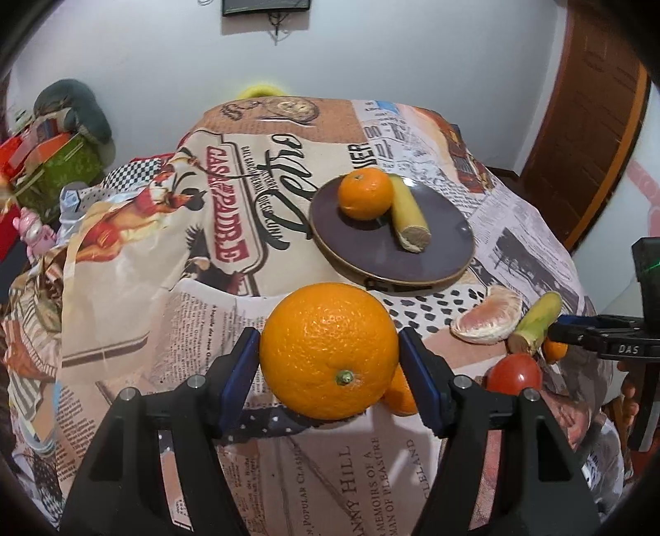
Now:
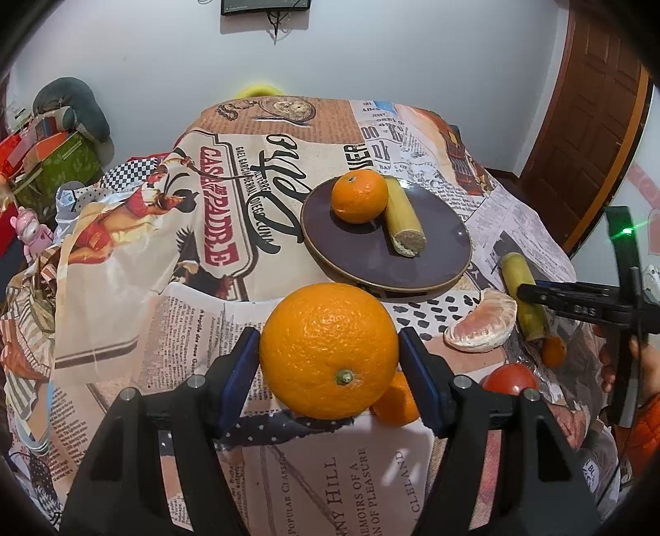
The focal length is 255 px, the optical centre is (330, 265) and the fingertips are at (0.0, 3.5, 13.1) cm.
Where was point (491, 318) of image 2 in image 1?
[496, 311]
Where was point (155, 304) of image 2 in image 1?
[166, 300]
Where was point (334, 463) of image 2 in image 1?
[348, 452]
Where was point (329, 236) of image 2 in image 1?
[337, 233]
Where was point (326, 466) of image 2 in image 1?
[340, 455]
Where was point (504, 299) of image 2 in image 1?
[508, 294]
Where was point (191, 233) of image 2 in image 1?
[200, 231]
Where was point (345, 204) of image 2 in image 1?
[351, 202]
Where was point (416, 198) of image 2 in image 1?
[421, 196]
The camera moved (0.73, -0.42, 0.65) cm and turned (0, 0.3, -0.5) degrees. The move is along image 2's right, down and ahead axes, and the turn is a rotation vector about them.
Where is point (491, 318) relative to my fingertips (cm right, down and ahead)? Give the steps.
Same point in image 1: (496, 311)
Lens distortion: too large to triangulate
Depth by eye ≈ 19.7 cm
Right of the camera ≈ 14.7 cm
Down from the camera ≈ 4.8 cm
From the fingertips = (right, down, depth) − fingertips = (14.7, 4.8, 19.7) − (0.0, 3.5, 13.1) = (14.7, 1.3, 6.6) cm
Between the fingers? no
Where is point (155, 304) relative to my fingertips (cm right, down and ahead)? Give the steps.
Same point in image 1: (166, 300)
Lens distortion: too large to triangulate
Depth by eye ≈ 19.3 cm
Right of the camera ≈ -16.3 cm
Down from the camera ≈ 3.6 cm
From the fingertips = (right, down, depth) − fingertips = (-16.3, 3.6, 19.3) − (0.0, 3.5, 13.1) = (-16.3, 0.1, 6.2) cm
Between the fingers? no
